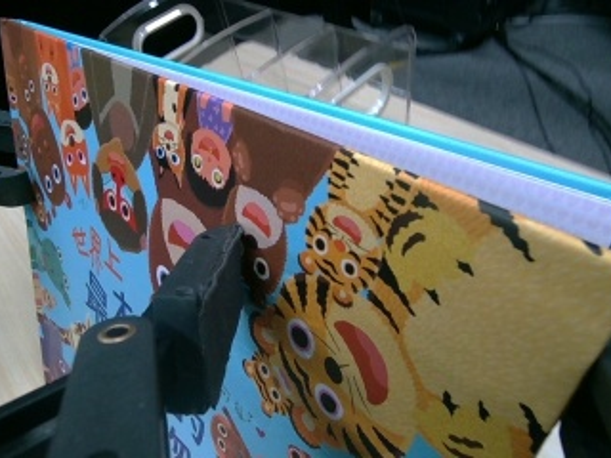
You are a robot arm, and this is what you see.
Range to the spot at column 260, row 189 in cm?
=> About 9.4 centimeters
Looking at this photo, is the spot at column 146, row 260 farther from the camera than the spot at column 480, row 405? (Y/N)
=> Y
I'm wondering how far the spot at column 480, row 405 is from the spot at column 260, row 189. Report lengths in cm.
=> About 6.0 centimeters
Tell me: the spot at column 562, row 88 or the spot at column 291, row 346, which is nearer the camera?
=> The spot at column 291, row 346
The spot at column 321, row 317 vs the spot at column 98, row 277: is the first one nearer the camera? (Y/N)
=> Y
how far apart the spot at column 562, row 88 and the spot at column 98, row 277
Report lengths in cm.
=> About 167.2 centimeters
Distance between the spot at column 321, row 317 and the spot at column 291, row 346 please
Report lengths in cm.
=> About 1.4 centimeters
